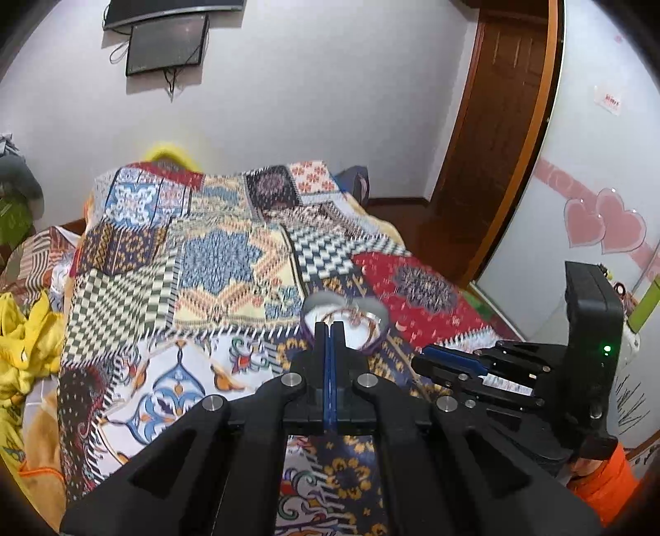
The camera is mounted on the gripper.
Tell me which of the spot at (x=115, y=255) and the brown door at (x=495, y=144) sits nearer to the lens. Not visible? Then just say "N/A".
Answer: the spot at (x=115, y=255)
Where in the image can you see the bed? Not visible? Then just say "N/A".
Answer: (x=214, y=264)
